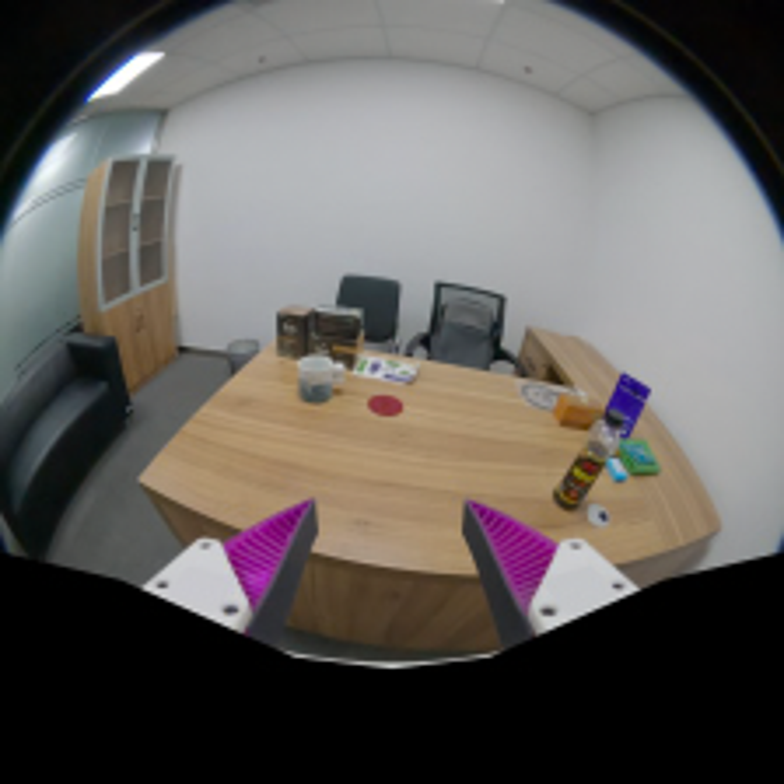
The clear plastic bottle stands 21.3 cm high.
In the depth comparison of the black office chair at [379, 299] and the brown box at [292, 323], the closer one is the brown box.
